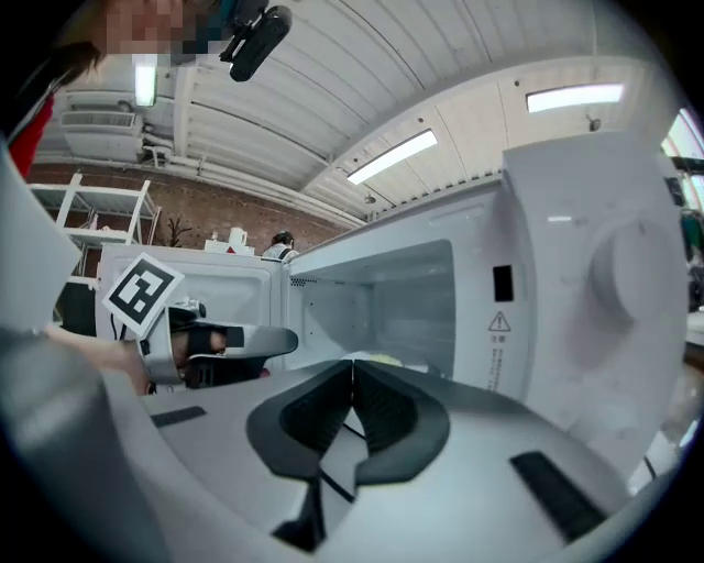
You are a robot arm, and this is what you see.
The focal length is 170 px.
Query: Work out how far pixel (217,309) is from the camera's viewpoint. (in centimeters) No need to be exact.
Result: The distance from the camera to pixel (217,309) is 21 cm.
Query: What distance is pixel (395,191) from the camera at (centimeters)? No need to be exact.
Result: Along the camera's viewing axis, pixel (395,191) is 260 cm out.
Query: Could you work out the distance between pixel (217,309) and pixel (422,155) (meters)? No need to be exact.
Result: A string stretched from pixel (217,309) to pixel (422,155) would measure 2.51 m.
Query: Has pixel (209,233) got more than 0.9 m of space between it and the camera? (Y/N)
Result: Y
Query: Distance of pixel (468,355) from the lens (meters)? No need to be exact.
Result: The estimated depth of pixel (468,355) from the camera is 0.08 m.
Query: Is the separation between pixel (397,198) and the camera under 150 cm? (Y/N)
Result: N
